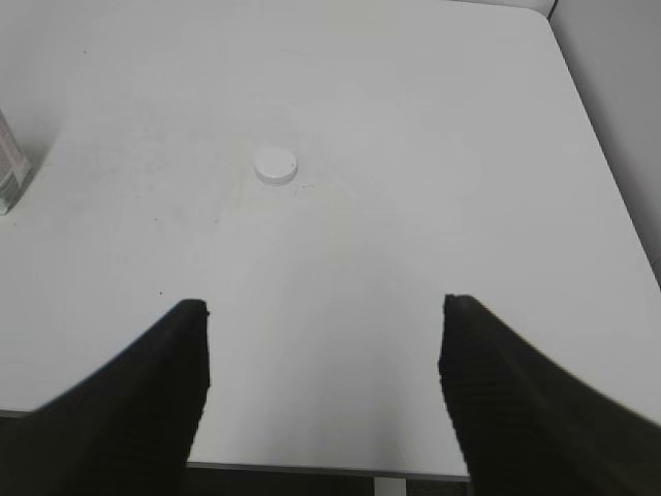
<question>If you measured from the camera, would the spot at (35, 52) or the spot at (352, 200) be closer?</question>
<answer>spot at (352, 200)</answer>
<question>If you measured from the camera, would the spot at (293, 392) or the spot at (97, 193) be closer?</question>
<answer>spot at (293, 392)</answer>
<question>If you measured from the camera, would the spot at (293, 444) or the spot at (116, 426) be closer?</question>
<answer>spot at (116, 426)</answer>
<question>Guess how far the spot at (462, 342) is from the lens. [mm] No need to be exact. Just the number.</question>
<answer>106</answer>
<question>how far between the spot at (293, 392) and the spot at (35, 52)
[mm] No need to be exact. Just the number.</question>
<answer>469</answer>
